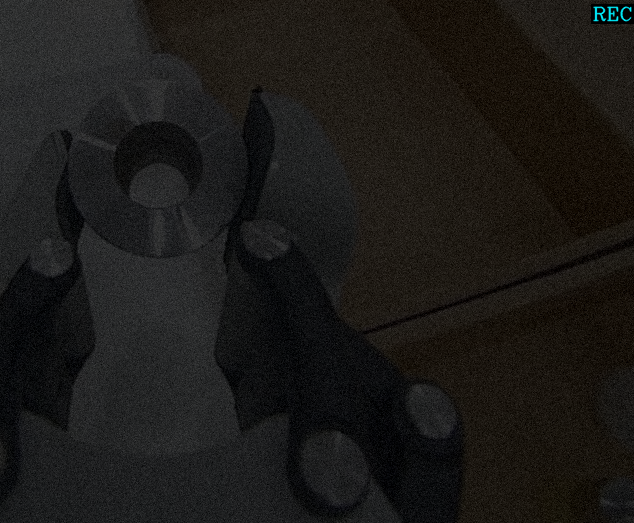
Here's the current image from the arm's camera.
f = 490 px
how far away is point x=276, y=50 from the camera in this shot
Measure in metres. 0.360 meters
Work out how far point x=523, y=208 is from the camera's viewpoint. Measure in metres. 0.336 meters
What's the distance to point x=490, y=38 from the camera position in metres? 0.328 meters
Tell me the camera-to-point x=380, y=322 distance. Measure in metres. 0.229 meters
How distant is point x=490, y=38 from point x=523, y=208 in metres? 0.110 meters
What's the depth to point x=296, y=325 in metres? 0.082 meters
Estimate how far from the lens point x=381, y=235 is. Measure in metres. 0.316 meters
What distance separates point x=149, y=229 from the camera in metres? 0.100 meters
